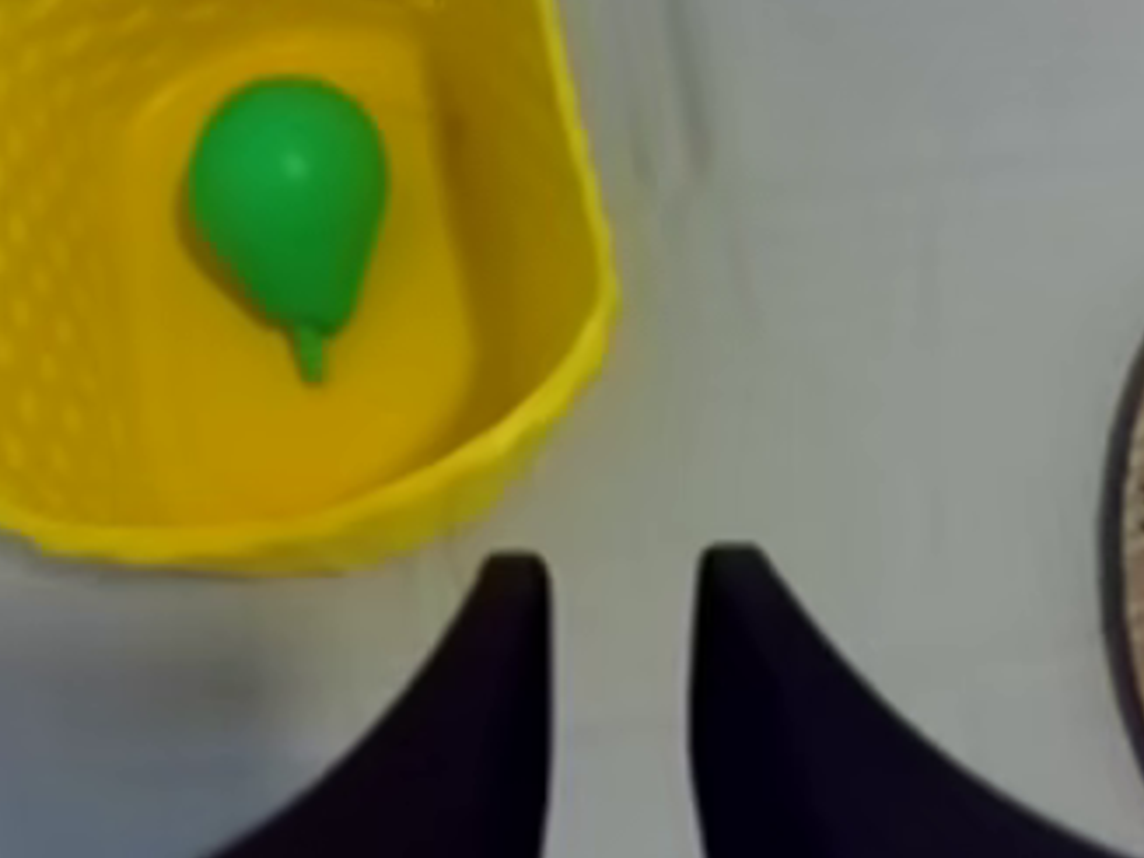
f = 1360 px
### Distance from the yellow basket at column 22, row 173 to the cloth at column 928, row 29? I need it in centimeters. Digits only.
34.0

### What would you say the width of the pear at column 292, row 190 is? I need it in centimeters. Digits only.
6.5

### Which has more distance from the camera: the cloth at column 928, row 29 or the yellow basket at column 22, row 173?
cloth

